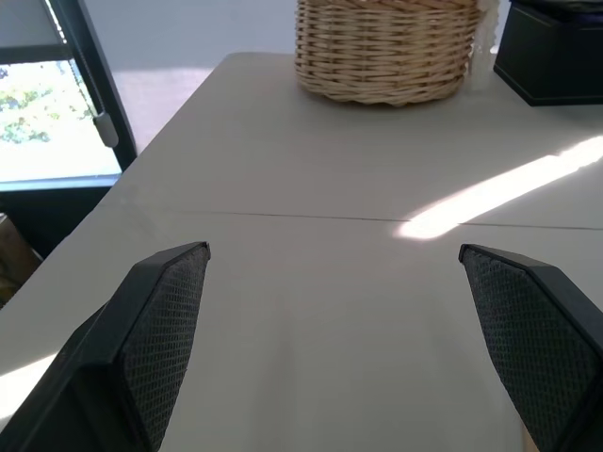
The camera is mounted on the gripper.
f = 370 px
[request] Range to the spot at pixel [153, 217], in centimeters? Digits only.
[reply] 28.0
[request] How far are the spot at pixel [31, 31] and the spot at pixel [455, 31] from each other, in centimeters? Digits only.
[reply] 87.1
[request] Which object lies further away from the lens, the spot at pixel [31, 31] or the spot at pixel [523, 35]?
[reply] spot at pixel [31, 31]
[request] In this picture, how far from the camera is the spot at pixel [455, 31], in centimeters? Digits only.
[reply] 35.4
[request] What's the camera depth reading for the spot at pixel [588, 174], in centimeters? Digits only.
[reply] 29.4
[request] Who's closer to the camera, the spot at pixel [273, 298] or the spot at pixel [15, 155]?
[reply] spot at pixel [273, 298]
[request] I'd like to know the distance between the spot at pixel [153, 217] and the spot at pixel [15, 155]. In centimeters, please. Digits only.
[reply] 97.2
